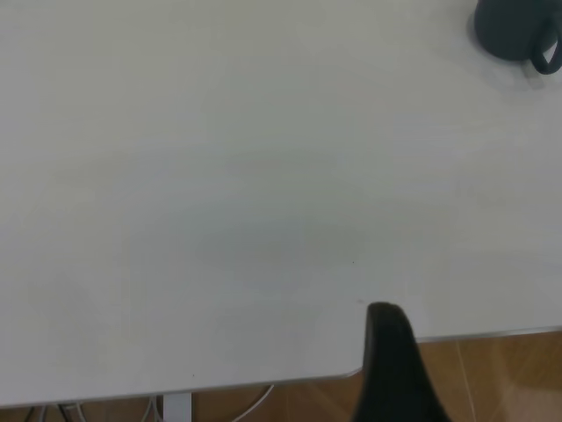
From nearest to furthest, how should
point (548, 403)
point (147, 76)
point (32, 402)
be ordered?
1. point (32, 402)
2. point (147, 76)
3. point (548, 403)

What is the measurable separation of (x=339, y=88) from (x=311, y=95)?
3.0cm

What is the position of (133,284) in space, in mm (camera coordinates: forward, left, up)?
(449, 127, -56)

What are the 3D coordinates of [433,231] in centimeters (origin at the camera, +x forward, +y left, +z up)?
(47.1, -12.8, -1.2)

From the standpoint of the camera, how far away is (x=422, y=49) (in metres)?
0.561

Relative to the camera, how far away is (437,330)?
1.422ft

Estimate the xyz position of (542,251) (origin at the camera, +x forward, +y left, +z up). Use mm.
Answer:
(463, -218, -29)

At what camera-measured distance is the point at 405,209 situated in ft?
1.575

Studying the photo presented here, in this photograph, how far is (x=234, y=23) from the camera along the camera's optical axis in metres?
0.576

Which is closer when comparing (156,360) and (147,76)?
(156,360)

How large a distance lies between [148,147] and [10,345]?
0.205m

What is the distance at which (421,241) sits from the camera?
18.38 inches

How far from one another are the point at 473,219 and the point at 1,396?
16.09 inches

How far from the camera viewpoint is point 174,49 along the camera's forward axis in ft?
1.836

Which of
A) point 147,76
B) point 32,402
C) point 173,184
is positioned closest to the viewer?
point 32,402

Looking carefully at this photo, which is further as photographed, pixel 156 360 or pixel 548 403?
pixel 548 403

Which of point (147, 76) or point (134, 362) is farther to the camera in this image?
point (147, 76)

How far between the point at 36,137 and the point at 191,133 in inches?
5.71

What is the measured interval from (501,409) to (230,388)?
105.3 cm

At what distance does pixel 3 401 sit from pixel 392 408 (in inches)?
16.25

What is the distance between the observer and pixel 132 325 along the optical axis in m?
0.434

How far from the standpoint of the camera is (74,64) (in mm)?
550

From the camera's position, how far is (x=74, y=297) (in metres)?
0.444
